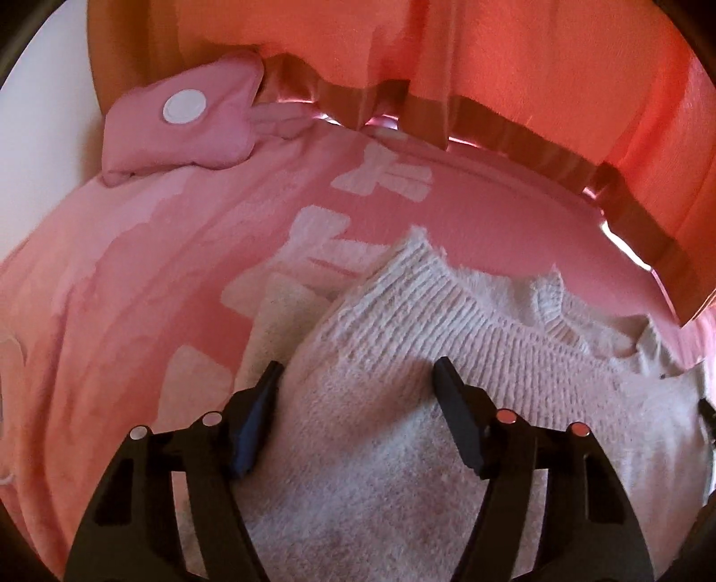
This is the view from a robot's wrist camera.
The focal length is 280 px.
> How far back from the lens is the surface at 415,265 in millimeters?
About 143 millimeters from the camera.
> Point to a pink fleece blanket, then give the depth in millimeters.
134,291, 133 millimeters
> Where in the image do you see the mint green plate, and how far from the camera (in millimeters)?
There isn't a mint green plate in this view.
